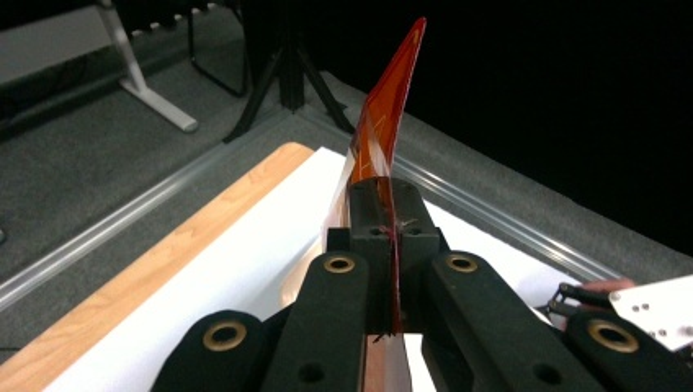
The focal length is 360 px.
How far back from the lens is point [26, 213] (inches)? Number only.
46.5
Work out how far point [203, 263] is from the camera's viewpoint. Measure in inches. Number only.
17.2
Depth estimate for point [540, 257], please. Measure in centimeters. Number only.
120.9
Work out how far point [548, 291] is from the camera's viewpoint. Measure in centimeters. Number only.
44.3
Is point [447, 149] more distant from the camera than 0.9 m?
Yes
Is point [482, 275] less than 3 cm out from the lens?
No
